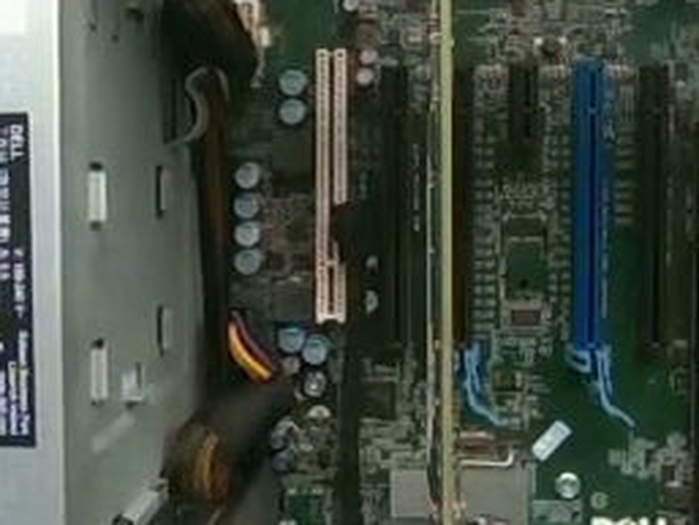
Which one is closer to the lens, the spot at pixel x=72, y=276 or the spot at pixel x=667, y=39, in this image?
the spot at pixel x=72, y=276
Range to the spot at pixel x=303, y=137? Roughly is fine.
343 millimetres
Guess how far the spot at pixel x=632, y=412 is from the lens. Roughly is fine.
349 millimetres
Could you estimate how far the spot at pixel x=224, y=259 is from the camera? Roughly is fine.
348 millimetres
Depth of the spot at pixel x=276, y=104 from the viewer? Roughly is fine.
346 millimetres
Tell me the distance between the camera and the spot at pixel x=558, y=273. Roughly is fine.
347 millimetres
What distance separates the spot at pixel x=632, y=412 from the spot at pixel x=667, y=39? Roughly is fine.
121 millimetres
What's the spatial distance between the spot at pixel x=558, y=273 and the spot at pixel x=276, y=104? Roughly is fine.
107 millimetres
